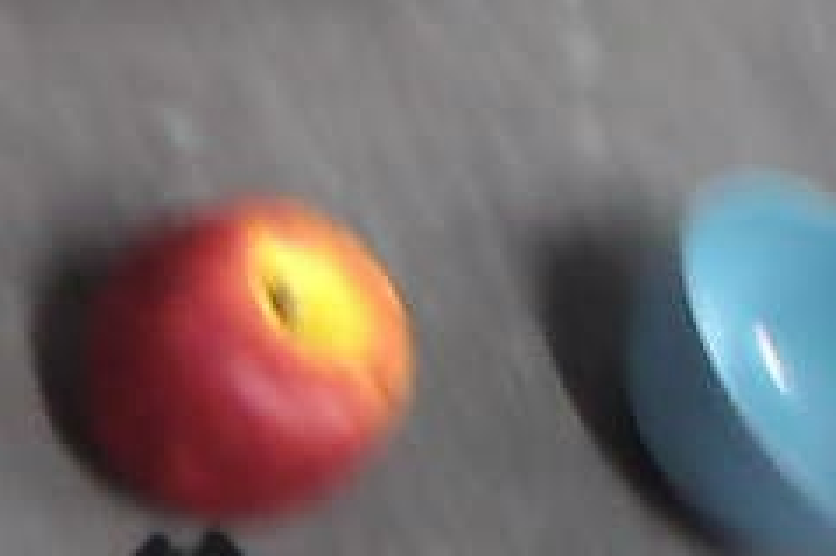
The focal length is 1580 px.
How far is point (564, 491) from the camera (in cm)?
45.5
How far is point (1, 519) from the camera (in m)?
0.36
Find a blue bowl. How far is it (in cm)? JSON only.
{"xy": [813, 393], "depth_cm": 50.9}
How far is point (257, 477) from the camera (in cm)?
35.7
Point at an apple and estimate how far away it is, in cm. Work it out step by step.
Pixel: (246, 330)
Endpoints: (85, 360), (411, 360)
Apparent span = 411 - 85 = 326 px
Actual span: about 7.6 cm
Depth = focal length * actual span / apparent span = 1580 * 7.6 / 326 = 36.8 cm
